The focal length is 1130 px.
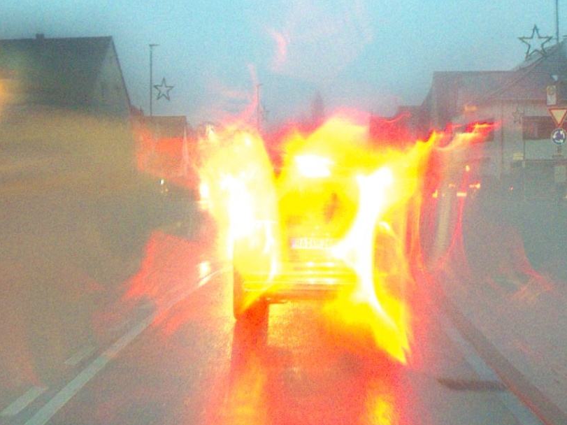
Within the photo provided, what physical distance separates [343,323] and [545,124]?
1280 inches

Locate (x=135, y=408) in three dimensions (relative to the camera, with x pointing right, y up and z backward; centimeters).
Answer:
(-98, -124, -751)

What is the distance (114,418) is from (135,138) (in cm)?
5270

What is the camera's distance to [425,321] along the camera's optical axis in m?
11.9

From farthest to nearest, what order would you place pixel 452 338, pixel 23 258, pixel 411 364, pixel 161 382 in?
pixel 23 258 → pixel 452 338 → pixel 411 364 → pixel 161 382

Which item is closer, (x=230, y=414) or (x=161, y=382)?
(x=230, y=414)

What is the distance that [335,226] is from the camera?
11353 millimetres

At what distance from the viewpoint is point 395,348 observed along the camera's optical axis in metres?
10.6

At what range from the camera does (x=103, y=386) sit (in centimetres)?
832

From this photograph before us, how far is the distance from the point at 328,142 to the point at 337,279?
51.4 inches

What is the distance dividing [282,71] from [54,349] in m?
3.48

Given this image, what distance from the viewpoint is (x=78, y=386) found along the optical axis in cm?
819

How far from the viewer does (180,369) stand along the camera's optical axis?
8.97 metres

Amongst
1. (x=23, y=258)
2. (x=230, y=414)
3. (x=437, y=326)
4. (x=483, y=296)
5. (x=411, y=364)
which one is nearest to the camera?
(x=230, y=414)

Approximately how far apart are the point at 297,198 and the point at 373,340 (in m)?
1.54

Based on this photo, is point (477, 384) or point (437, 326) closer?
point (477, 384)

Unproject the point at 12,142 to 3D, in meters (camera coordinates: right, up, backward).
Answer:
(-11.83, 2.93, -49.18)

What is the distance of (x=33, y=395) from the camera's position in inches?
309

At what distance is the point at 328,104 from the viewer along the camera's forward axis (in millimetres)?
11357

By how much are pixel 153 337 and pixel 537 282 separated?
6.96 meters

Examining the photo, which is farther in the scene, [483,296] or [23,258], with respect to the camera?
[23,258]

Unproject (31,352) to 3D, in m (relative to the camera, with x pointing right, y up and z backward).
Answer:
(-2.19, -1.16, -9.84)

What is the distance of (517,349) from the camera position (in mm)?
10142
